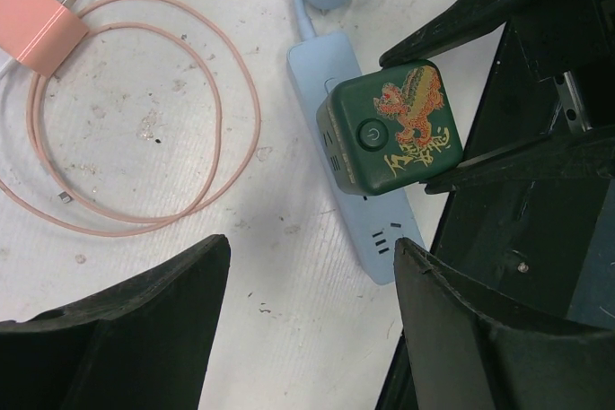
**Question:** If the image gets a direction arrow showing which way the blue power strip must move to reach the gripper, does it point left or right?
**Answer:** left

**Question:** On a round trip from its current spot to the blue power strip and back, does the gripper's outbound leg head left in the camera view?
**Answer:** no

